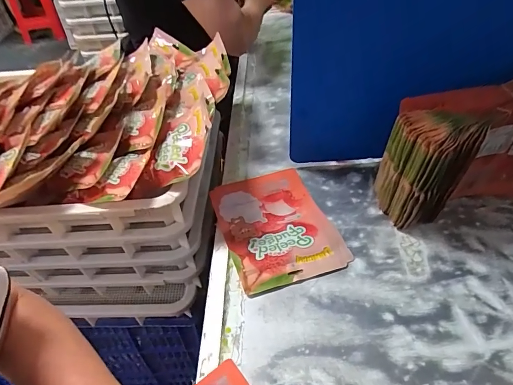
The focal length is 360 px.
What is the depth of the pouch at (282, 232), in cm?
58.1
